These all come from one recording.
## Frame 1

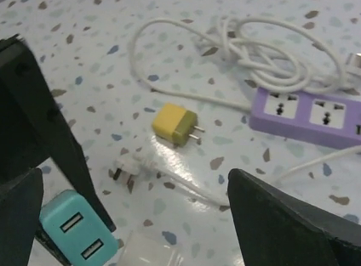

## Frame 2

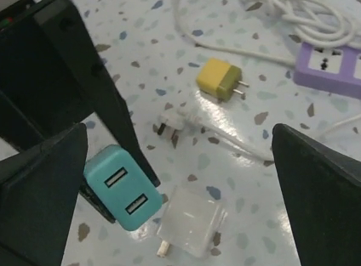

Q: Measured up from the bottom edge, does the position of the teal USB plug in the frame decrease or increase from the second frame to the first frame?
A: Decrease.
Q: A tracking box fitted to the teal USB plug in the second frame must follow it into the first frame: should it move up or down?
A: Down.
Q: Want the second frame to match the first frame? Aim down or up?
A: Up.
